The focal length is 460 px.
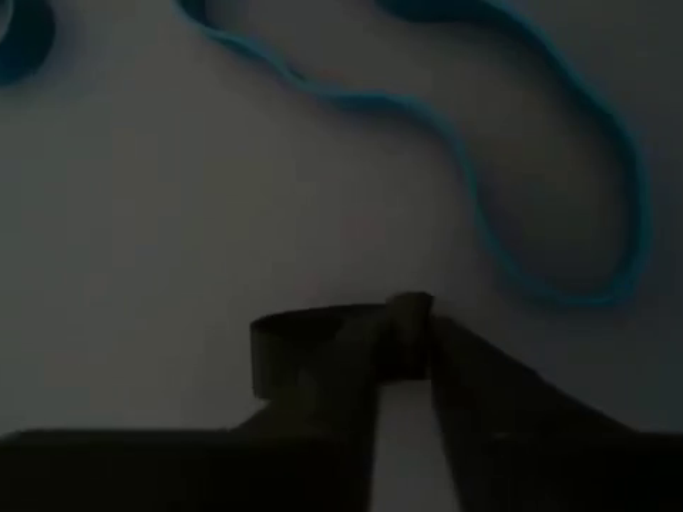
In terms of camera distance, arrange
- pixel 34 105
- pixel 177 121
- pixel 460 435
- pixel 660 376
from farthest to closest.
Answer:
pixel 34 105, pixel 177 121, pixel 660 376, pixel 460 435

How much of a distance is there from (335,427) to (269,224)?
0.298 feet

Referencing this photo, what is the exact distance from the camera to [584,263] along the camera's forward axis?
0.11 m

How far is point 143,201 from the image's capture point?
0.518 feet

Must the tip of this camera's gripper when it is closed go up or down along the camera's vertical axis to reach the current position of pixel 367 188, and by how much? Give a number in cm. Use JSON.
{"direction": "up", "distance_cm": 3.9}

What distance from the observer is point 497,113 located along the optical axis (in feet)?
0.38

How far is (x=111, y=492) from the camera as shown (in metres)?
0.04

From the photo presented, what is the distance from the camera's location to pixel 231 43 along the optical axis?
137 millimetres

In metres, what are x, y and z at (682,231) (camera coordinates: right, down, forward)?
(0.078, -0.006, 0.101)

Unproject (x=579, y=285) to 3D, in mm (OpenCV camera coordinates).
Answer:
(58, 7, 109)

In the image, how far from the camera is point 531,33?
103 millimetres

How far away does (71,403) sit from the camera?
169 millimetres

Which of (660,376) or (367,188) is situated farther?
(367,188)

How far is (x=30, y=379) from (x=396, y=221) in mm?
152

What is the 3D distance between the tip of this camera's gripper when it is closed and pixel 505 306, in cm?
2.8

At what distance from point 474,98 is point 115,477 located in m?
0.11

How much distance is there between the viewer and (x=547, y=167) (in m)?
0.11

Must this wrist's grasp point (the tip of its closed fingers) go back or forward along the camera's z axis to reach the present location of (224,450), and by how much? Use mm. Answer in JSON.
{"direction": "back", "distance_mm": 74}

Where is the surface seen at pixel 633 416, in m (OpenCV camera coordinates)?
(0.069, 0.038, 0.104)

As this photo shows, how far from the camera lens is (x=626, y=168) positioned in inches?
4.10

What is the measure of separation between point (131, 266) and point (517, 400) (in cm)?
13.6

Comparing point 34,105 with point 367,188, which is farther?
point 34,105

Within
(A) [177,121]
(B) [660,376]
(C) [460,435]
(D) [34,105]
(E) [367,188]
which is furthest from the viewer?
(D) [34,105]

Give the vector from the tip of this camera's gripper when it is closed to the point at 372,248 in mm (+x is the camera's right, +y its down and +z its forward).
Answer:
(-7, -22, 20)

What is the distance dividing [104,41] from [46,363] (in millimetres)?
118

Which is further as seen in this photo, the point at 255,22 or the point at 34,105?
the point at 34,105

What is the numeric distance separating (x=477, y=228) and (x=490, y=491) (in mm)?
66
